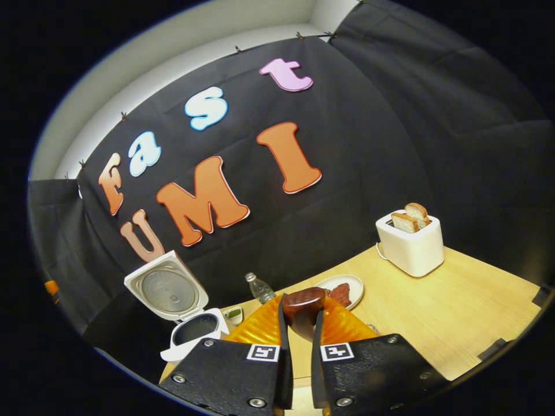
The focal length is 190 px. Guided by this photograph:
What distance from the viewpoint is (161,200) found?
70.0 cm

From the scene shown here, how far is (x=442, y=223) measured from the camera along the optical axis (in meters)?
0.616

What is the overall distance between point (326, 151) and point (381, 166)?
0.239 m

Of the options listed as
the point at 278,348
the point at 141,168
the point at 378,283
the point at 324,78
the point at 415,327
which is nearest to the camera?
the point at 278,348

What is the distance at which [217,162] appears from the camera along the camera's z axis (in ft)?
2.210

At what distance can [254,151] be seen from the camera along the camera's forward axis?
26.51 inches

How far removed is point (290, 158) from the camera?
0.674 meters

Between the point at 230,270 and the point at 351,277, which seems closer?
the point at 351,277

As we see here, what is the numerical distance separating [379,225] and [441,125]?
0.523 m

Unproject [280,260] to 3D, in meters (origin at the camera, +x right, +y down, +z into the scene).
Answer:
(0.008, 0.242, 0.731)

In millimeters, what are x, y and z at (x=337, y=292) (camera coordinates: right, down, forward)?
(180, 297, 499)

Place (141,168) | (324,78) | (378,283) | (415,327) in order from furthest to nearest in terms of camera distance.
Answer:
1. (141,168)
2. (324,78)
3. (378,283)
4. (415,327)

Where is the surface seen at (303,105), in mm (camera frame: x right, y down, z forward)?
(95, -479, 649)

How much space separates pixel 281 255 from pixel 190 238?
0.396m

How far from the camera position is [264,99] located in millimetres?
648

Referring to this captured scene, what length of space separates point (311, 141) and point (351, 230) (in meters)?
0.432

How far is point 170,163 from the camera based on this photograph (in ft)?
2.243

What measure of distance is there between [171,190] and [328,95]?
0.800 metres

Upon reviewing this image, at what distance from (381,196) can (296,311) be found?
0.724 meters

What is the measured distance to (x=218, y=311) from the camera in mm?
471

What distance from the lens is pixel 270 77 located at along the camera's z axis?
0.633 m

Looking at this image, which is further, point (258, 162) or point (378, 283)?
point (258, 162)

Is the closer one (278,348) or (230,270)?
(278,348)
